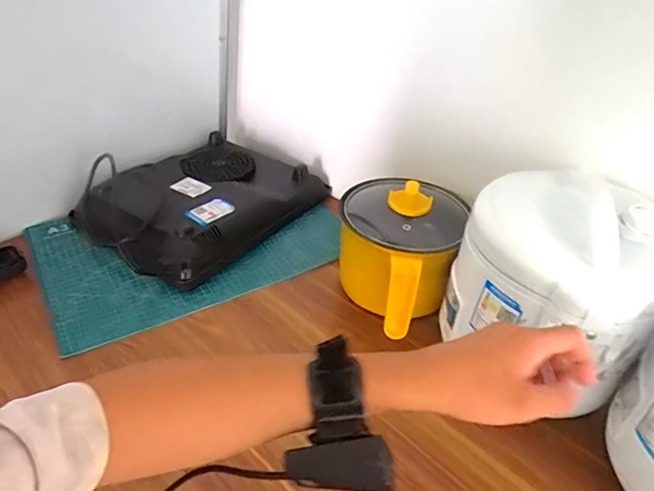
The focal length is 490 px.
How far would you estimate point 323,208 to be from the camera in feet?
2.863

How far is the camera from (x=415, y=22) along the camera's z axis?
45.97 inches

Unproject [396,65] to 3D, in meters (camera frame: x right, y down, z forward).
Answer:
(0.176, -0.453, 1.238)

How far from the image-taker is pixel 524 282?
0.446 meters

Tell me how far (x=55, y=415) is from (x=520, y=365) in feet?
0.973

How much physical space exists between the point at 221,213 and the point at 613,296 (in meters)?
0.518

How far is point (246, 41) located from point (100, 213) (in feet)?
1.305

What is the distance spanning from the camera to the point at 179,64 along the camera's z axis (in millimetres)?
743

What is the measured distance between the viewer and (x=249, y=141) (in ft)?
3.500

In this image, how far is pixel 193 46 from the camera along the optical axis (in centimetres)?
71.9

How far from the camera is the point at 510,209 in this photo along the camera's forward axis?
1.533ft

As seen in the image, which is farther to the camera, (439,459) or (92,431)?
(439,459)

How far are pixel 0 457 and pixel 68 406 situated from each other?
0.148 feet

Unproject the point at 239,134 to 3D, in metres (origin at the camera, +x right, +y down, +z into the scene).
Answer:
(-0.182, -0.232, 1.024)

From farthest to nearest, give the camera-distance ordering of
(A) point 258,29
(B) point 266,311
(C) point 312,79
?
(C) point 312,79 > (A) point 258,29 > (B) point 266,311

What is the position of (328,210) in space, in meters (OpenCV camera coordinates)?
(0.002, -0.063, 0.873)

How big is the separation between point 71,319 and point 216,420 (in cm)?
45.7

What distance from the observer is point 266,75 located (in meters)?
0.987

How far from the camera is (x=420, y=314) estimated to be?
628mm

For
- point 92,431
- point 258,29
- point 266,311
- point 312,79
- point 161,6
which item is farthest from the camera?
point 312,79

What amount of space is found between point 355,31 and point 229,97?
36.8cm

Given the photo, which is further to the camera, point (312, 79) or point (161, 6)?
point (312, 79)

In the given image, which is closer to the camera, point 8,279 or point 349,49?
point 8,279
